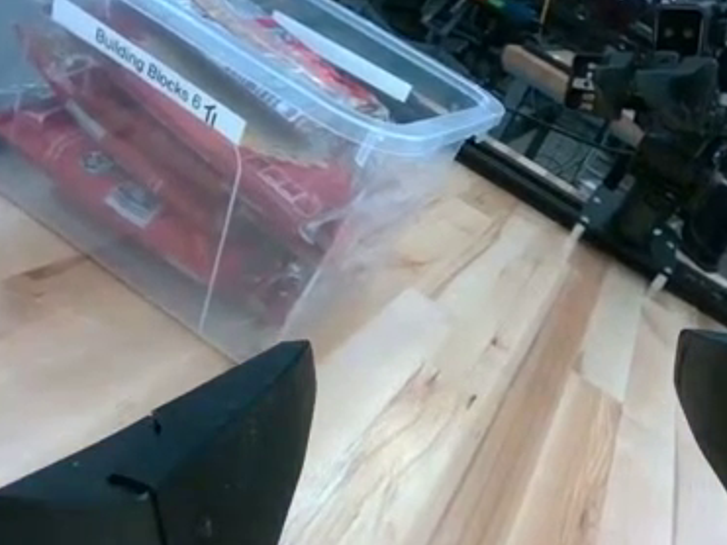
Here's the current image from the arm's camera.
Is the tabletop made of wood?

Yes, the tabletop looks like light wood.

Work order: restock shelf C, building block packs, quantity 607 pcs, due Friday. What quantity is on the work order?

607 pcs

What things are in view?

Labelled clear bin, red packages, wooden tabletop, black gripper fingers, dark equipment

Work out how far the spot at [465, 44] is from the camera's viewpoint.

412.3cm

Depth to the bin at pixel [204, 149], please.

29.5cm

i need the depth for the spot at [406, 2]

425.7cm

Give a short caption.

Gripper over a wooden table near a clear bin

